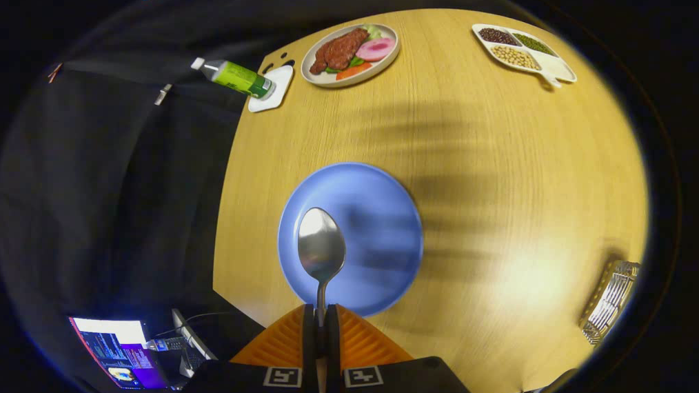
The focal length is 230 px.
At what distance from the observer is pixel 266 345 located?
7.6 centimetres

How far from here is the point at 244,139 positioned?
1.592 feet

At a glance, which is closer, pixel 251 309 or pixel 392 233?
pixel 392 233

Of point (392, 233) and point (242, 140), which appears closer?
point (392, 233)

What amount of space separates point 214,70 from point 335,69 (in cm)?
25.5

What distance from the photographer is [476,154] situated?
0.752ft

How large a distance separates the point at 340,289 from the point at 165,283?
90.5 cm

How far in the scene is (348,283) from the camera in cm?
26.7

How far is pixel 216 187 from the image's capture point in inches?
32.59

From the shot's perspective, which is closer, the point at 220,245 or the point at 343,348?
the point at 343,348

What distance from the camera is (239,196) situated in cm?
44.3

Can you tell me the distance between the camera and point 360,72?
33.0 centimetres

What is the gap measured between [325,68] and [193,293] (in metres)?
1.101

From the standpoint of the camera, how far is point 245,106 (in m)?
0.534

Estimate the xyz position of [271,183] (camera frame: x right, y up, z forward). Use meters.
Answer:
(-0.142, 0.030, 0.396)

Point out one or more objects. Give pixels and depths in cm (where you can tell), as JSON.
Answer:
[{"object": "round wooden table", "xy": [462, 169], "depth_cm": 23.6}, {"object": "green bottle", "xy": [237, 78], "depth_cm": 38.3}, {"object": "blue plate", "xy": [387, 238], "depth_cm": 25.7}, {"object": "metal spoon", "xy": [321, 248]}, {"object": "wire cutlery holder", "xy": [611, 300]}, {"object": "white coaster", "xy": [274, 89], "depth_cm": 45.8}]

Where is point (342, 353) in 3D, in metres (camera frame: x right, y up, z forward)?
(0.000, -0.077, 0.075)

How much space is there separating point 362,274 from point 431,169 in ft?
0.544
